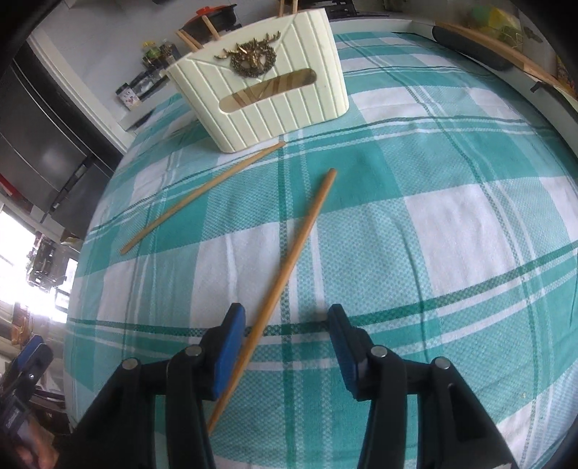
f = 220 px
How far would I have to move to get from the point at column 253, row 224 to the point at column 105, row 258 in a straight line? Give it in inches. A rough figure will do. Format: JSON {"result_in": 10}
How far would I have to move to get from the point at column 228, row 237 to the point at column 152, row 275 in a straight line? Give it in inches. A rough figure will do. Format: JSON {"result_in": 4}
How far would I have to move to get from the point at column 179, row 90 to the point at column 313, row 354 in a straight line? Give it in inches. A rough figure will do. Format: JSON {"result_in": 10}
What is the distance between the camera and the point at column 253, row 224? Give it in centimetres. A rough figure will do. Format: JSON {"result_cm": 18}
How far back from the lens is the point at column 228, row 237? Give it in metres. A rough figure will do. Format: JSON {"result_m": 0.18}
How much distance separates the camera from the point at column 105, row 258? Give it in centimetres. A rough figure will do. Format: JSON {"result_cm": 25}
